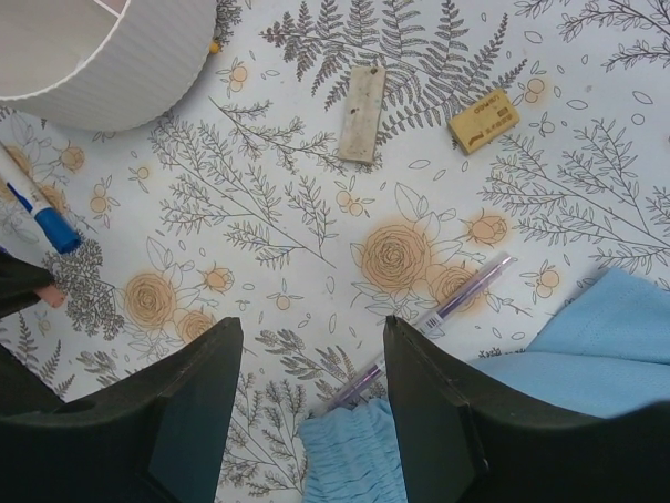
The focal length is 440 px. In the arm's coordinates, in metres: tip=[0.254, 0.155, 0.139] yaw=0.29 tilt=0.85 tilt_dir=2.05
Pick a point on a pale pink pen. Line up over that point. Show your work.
Pale pink pen: pixel (494, 268)
Where the gripper would land: (357, 293)
Error right in the image ~ 0.080 m
Error up in the image ~ 0.017 m
Image right, in the arm's axes = (cos(yaw), sin(yaw)) = (cos(0.29), sin(0.29)) = (0.958, 0.286)
Image up, in the arm's axes = (-sin(yaw), cos(yaw)) = (-0.286, 0.958)
Move = error right * image right + error up * image up = 0.080 * (0.958, 0.286) + 0.017 * (-0.286, 0.958) = (0.072, 0.039) m
Goal = tip + move = (0.254, 0.155) + (0.072, 0.039) = (0.326, 0.194) m
Distance to move = sqrt(0.072**2 + 0.039**2) = 0.082 m
Lined up to begin with (within 0.02 m)? 0.082 >= 0.02, so no
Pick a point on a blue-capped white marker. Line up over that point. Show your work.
Blue-capped white marker: pixel (63, 237)
Where the gripper would land: (357, 293)
Error right in the image ~ -0.203 m
Error up in the image ~ 0.037 m
Image right, in the arm's axes = (cos(yaw), sin(yaw)) = (cos(0.29), sin(0.29)) = (0.958, 0.286)
Image up, in the arm's axes = (-sin(yaw), cos(yaw)) = (-0.286, 0.958)
Move = error right * image right + error up * image up = -0.203 * (0.958, 0.286) + 0.037 * (-0.286, 0.958) = (-0.205, -0.023) m
Goal = tip + move = (0.254, 0.155) + (-0.205, -0.023) = (0.049, 0.132) m
Distance to move = sqrt((-0.205)**2 + (-0.023)**2) = 0.206 m
Lined up to begin with (within 0.02 m)? 0.206 >= 0.02, so no
